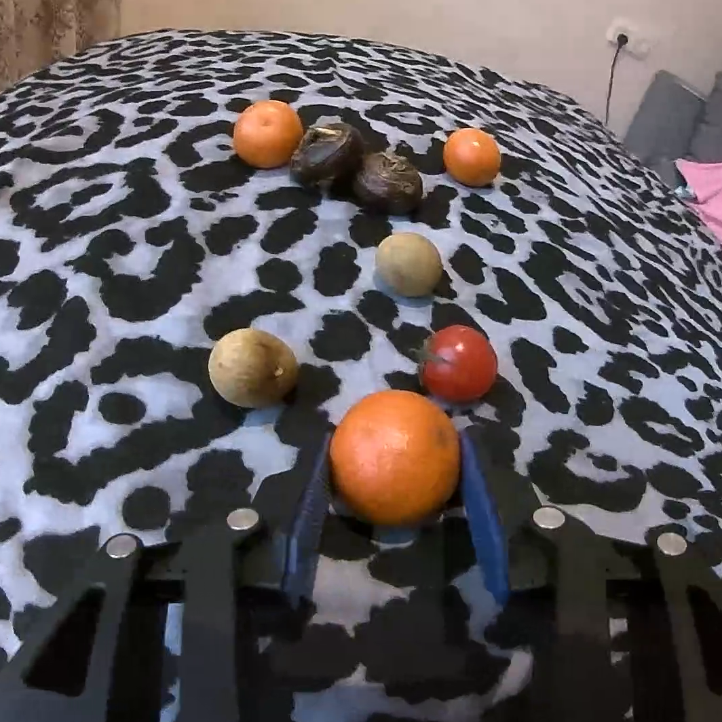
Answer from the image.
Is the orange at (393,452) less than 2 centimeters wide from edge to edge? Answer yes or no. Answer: No
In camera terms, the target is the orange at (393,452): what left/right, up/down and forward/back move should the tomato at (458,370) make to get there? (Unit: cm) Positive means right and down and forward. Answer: -2.2, +1.7, -3.9
